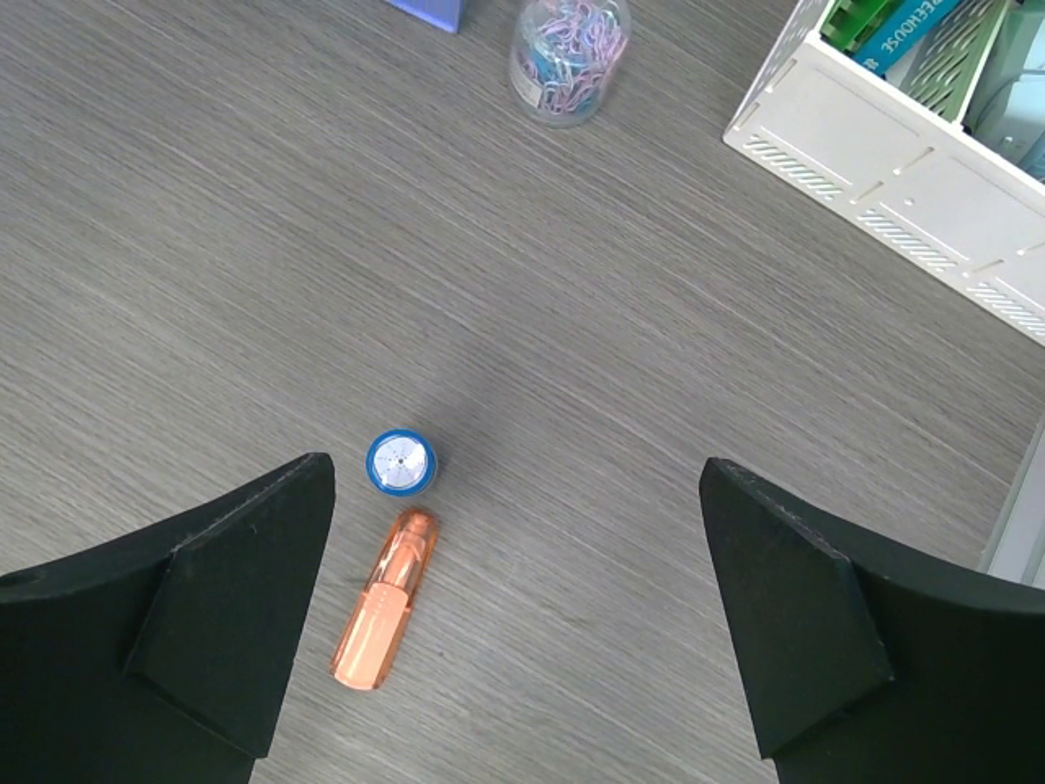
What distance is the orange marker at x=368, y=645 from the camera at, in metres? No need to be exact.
0.30 metres.
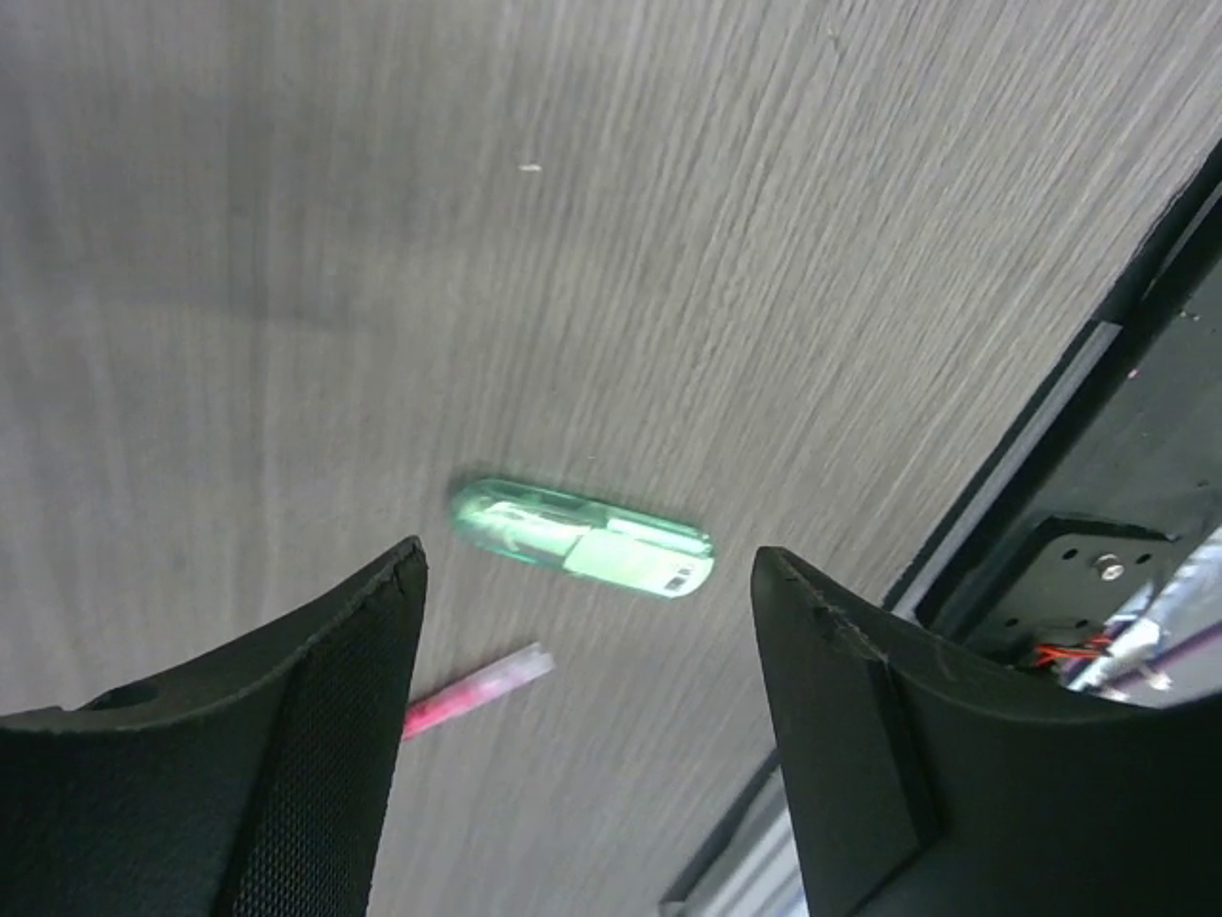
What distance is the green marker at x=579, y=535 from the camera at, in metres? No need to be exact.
0.22 metres.
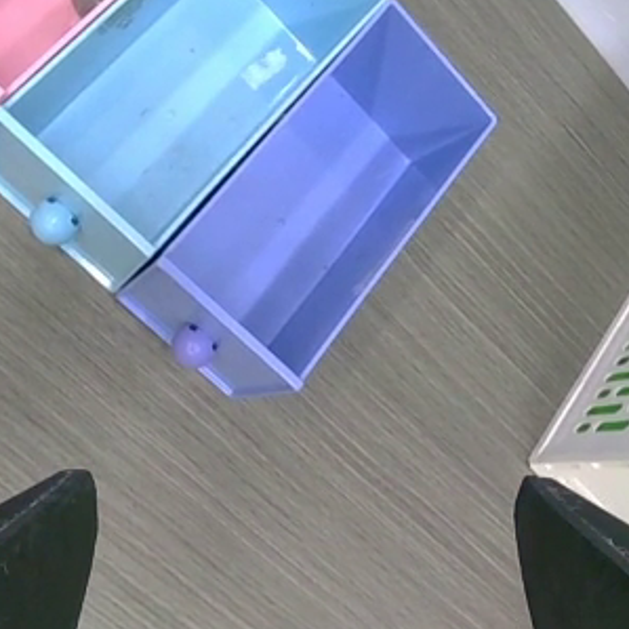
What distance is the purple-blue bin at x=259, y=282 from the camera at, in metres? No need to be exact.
0.40 metres.
